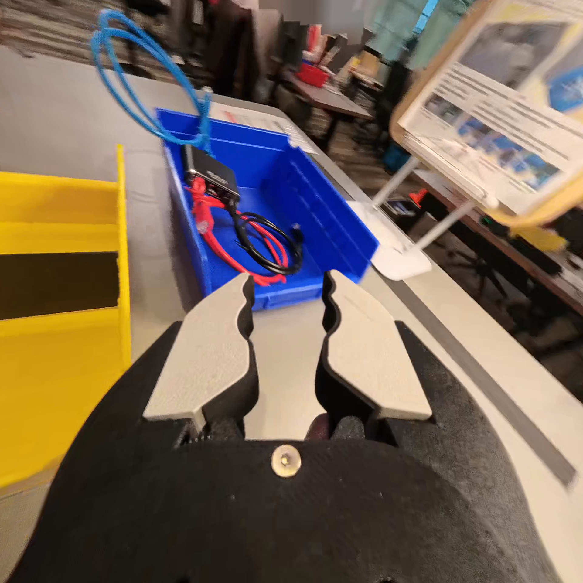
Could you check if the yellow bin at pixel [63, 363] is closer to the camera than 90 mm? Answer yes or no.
No
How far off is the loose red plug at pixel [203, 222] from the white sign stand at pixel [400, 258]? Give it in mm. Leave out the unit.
399
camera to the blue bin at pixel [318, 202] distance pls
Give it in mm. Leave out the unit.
381
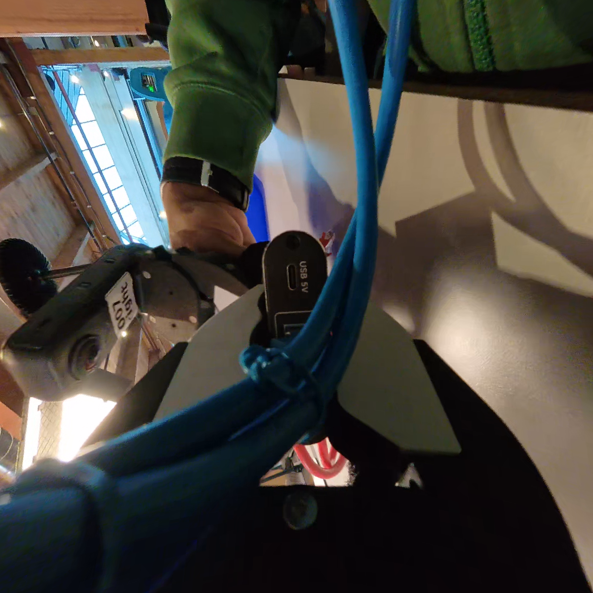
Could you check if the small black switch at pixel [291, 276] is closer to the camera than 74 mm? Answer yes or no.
No
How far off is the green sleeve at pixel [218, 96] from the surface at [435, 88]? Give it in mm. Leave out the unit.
209
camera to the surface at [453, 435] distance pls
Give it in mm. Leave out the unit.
63
